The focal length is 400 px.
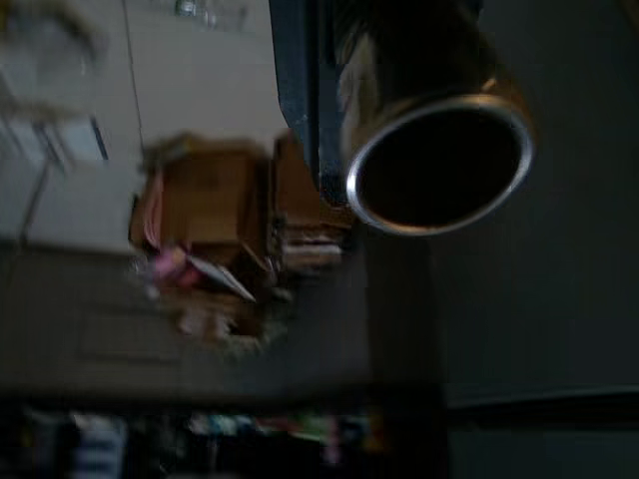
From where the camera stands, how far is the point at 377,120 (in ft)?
0.211

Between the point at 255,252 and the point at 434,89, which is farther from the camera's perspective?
the point at 255,252

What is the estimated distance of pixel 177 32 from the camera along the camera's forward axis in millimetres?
871

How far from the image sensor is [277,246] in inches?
43.87

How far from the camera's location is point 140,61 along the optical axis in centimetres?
93.7

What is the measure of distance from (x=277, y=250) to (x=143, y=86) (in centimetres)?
54.6

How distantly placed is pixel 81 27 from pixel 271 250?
27.14 inches

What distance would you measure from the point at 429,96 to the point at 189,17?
970 millimetres

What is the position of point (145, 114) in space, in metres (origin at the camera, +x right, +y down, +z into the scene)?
(-0.477, -0.359, 1.074)

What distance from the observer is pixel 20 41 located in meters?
0.899

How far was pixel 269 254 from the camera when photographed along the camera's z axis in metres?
1.179

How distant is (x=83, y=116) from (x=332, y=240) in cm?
76.9

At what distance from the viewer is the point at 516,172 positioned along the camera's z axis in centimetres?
6.3

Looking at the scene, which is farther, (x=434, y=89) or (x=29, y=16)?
(x=29, y=16)

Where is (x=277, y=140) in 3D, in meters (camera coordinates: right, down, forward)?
(-0.125, -0.308, 1.155)

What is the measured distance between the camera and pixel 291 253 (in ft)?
3.590

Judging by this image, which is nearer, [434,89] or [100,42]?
[434,89]

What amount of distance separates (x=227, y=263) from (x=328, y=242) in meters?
0.284

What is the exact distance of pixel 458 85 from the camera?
0.201 feet

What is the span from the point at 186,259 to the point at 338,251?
16.72 inches

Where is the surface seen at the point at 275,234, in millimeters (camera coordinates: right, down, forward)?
(-125, -32, 1107)
